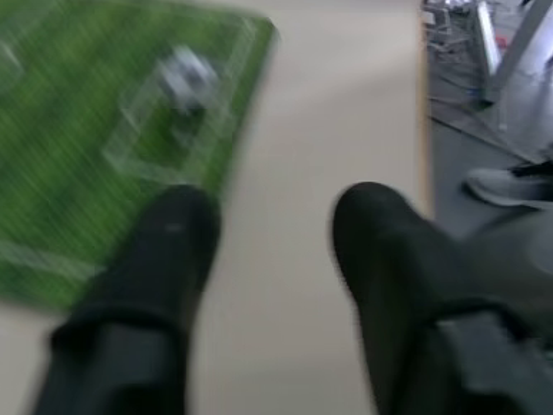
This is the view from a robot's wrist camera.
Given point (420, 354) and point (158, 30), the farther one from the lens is point (158, 30).
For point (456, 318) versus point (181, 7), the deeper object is point (181, 7).
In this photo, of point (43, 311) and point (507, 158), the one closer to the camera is point (43, 311).
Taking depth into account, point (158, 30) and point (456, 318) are 25.2cm apart.
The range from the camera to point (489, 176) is 132.6cm.
